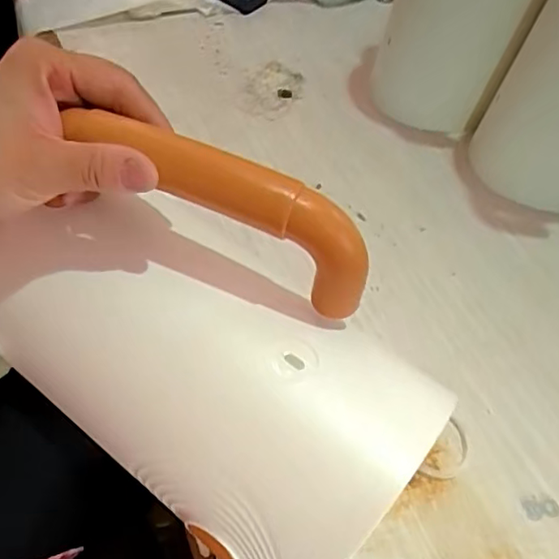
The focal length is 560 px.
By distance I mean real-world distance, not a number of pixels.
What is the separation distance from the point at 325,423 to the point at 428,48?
51.5cm

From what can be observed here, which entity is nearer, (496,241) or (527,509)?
(527,509)

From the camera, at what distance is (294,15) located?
2.656ft

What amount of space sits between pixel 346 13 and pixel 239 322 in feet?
2.20

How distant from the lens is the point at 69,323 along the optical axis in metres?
0.29

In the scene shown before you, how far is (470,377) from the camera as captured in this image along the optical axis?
51.6 cm

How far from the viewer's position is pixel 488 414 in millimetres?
498

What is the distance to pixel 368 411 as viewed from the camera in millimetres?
268

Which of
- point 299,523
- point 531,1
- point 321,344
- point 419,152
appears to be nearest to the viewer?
point 299,523

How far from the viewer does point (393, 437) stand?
0.26 meters

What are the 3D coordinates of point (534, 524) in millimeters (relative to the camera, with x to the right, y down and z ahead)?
(196, 192, 451)

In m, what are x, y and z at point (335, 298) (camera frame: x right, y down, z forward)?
(0.027, 0.010, 0.282)

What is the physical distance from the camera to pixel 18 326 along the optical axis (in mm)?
304

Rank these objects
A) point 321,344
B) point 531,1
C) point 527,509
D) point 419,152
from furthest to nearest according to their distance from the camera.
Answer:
point 419,152 > point 531,1 > point 527,509 > point 321,344

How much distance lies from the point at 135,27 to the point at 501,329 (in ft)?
2.08

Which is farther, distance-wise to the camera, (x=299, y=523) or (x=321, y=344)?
(x=321, y=344)

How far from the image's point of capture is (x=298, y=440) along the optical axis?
0.26m

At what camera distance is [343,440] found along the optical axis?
0.852ft

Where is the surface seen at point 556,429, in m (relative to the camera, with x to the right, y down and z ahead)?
(0.232, 0.129, 0.500)

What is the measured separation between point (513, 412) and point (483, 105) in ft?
1.15

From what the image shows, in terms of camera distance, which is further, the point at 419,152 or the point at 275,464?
the point at 419,152

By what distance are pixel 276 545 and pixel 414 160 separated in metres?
0.51

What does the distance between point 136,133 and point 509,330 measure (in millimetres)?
421
